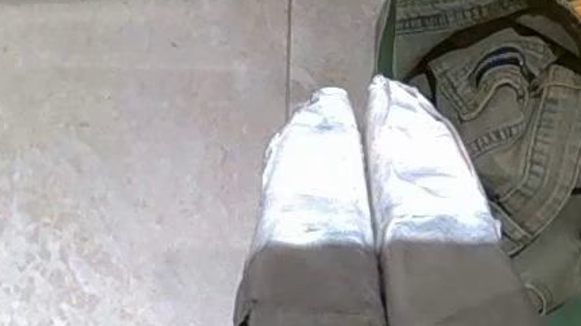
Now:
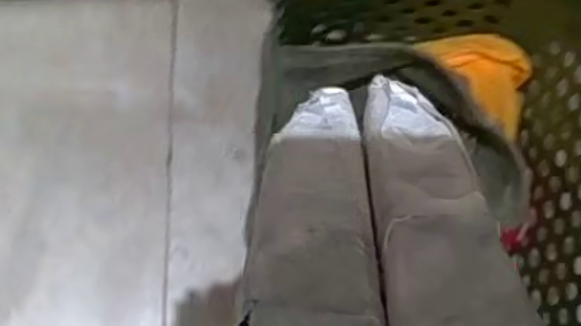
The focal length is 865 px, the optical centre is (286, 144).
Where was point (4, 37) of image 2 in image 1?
[127, 24]
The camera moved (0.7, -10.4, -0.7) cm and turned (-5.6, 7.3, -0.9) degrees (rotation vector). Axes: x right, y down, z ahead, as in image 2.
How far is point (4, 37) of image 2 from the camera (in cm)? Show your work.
Same point in image 1: (127, 24)
Lens distortion: small
Corrected for the turn = (127, 24) rotated by (5.6, -7.3, 0.9) degrees = (8, -73)
Shift in y = -73 - 37 = -110 px
Pixels from centre = -73 - 144 = -217 px
Depth = (focal length * move down - pixels from centre * move ahead) / shift = (865 * (-10.4) - (-217) * (-0.7)) / (-110) = (-8996 - 151.9) / (-110) = -9147.9 / (-110) = 83.2 cm
